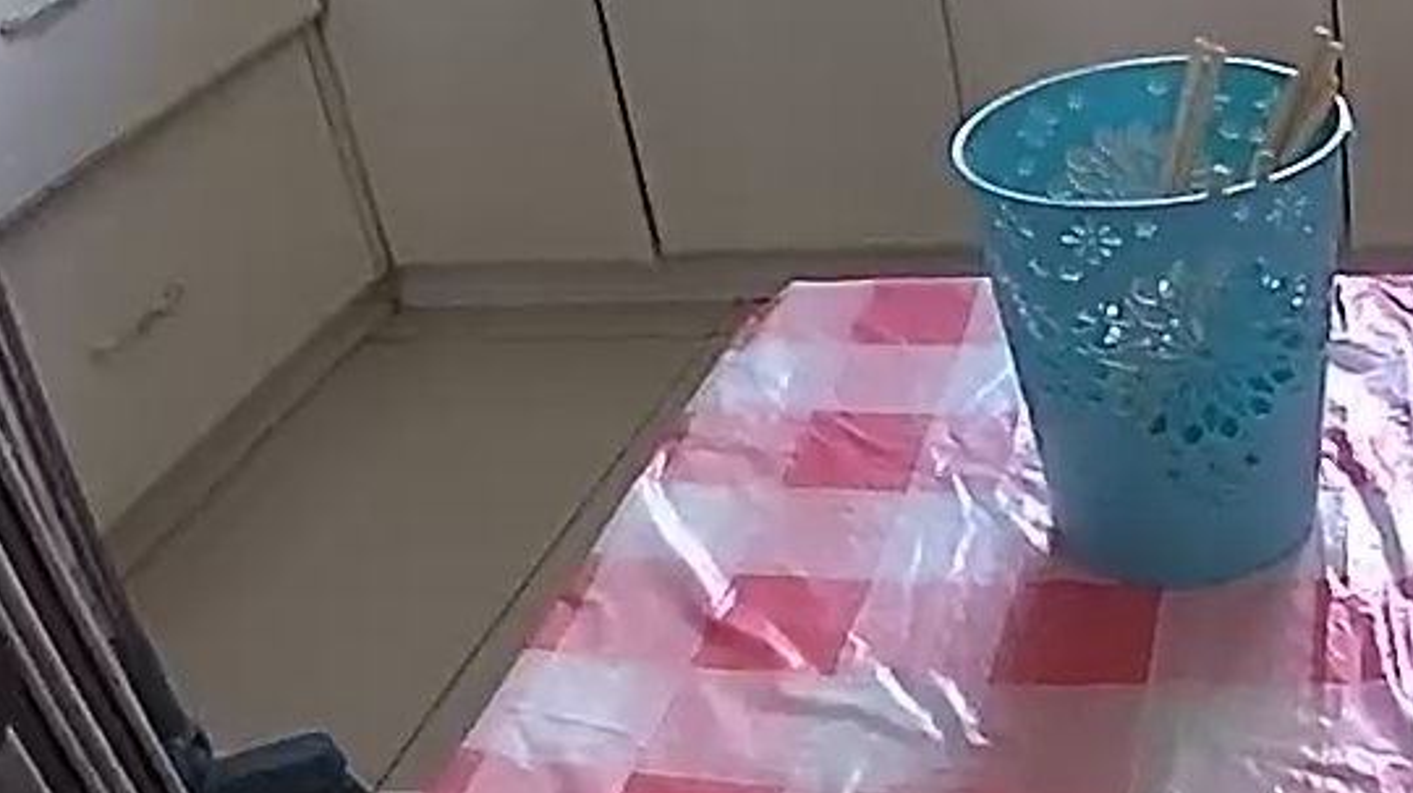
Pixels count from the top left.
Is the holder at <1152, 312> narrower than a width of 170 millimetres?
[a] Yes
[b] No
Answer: a
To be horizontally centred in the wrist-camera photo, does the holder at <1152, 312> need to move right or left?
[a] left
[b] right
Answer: a
